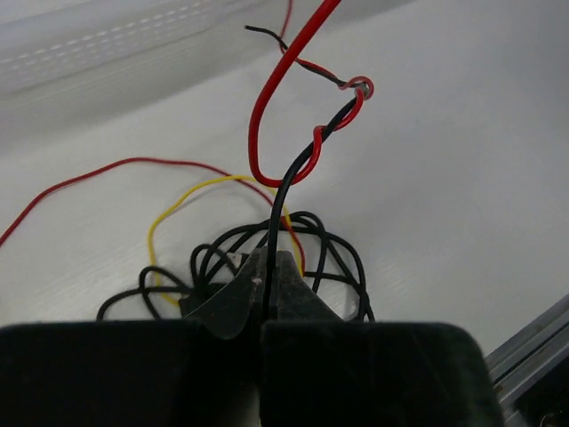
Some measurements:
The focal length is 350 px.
How far away does point (x=365, y=277) sit from the point where this was shot? Measure in mm. Reply in plain English.
Looks like 325 mm.
I want to know how far point (x=507, y=170) is from the camera. Measure in mm. Reply in plain English.
Close to 377 mm.
Can you tell me which is farther away, point (x=517, y=291) or point (x=123, y=238)? Reply in plain English.
Point (x=517, y=291), I'd say.
